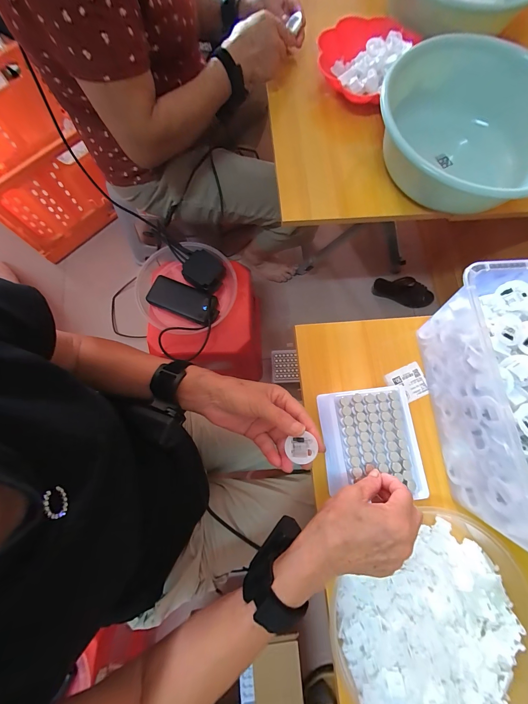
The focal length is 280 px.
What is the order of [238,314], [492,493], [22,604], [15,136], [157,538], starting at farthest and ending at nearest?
[15,136]
[238,314]
[157,538]
[492,493]
[22,604]

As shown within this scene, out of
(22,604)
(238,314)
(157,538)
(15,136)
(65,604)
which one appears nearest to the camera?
(22,604)

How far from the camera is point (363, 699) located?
295mm

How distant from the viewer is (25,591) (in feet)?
0.536

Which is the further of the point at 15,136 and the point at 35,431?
the point at 15,136

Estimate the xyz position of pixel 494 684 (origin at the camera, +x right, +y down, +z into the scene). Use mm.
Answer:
(250, 361, 306)

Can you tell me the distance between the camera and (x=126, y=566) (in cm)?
26.6

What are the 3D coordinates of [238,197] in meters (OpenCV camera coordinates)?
(-0.056, -0.337, 0.616)

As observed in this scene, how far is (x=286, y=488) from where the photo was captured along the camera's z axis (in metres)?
0.455

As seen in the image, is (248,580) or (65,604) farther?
(248,580)

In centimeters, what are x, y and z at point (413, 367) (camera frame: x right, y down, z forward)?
(22.2, 2.3, 41.9)

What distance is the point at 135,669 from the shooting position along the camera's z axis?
257 mm

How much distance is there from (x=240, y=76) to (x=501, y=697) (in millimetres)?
928

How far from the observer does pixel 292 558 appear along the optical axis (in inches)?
9.86

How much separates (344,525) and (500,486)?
0.582 ft

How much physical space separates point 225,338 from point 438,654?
58.3 cm

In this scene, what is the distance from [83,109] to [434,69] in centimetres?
57.2

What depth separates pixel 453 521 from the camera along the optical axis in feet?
1.207

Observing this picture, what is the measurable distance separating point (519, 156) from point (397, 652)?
72.3 cm

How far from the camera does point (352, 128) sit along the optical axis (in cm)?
56.2

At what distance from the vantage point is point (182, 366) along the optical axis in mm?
328

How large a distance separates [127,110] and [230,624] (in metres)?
0.624
